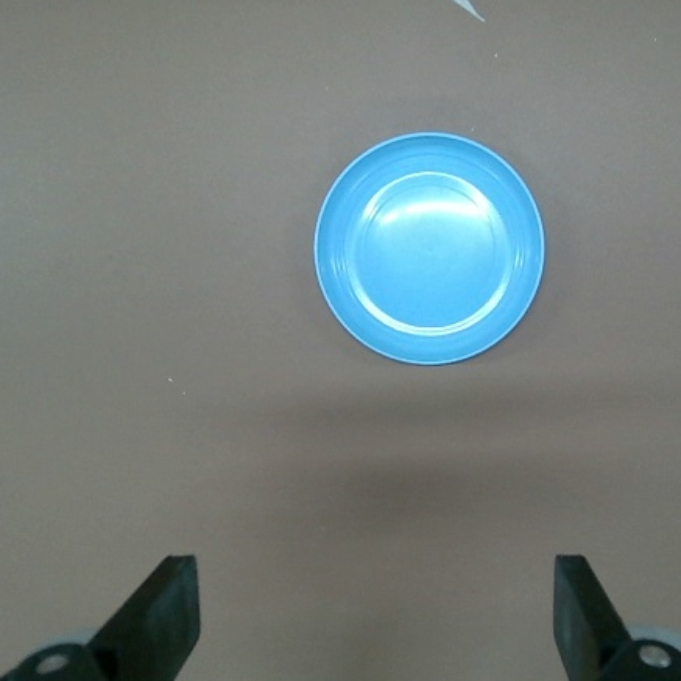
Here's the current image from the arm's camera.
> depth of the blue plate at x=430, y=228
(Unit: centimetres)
Around 53.2 centimetres
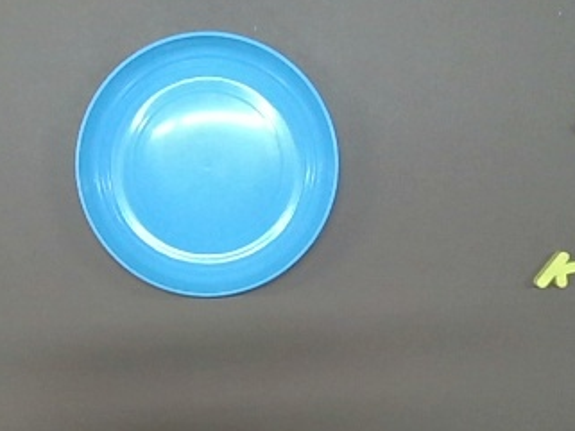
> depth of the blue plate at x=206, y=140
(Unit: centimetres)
Around 53.5 centimetres
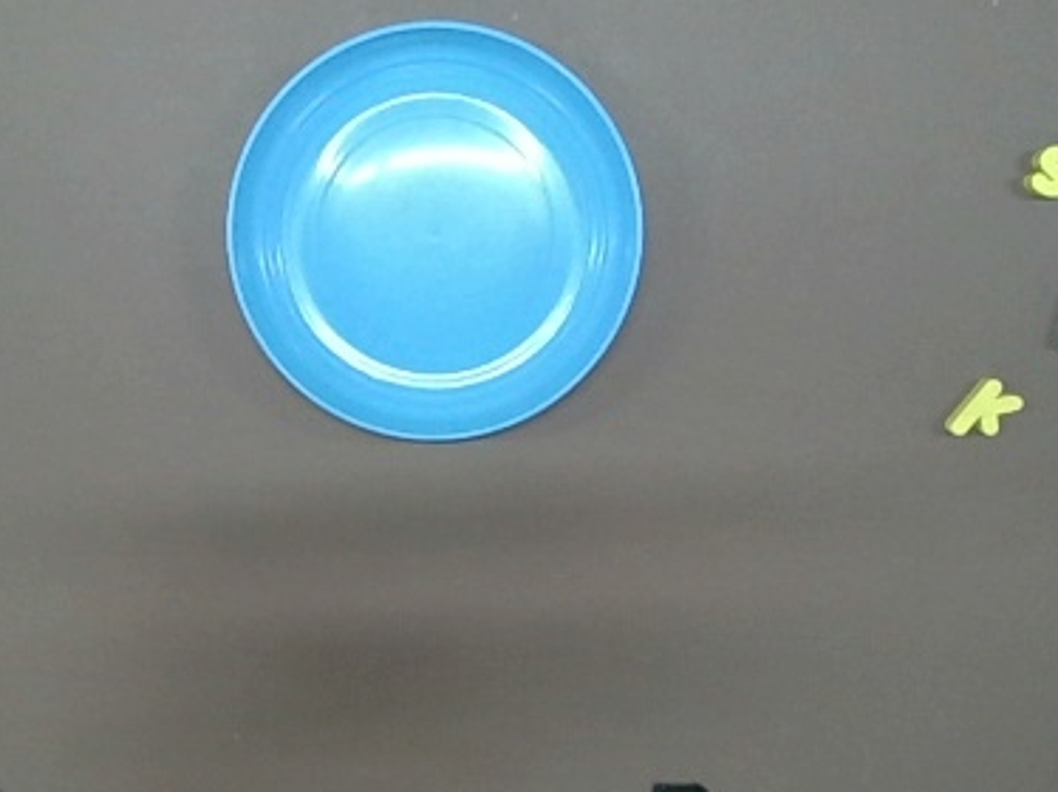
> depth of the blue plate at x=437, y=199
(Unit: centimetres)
Around 53.5 centimetres
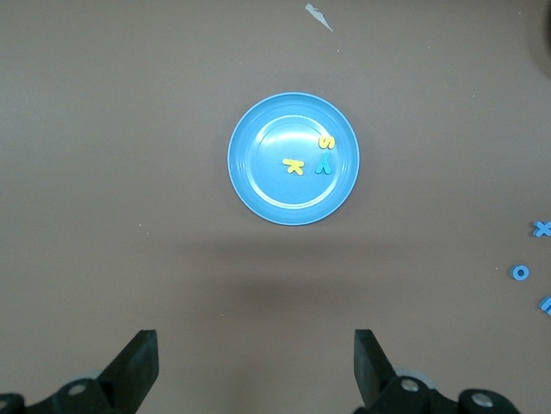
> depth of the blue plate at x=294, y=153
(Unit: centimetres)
Around 51.5 centimetres
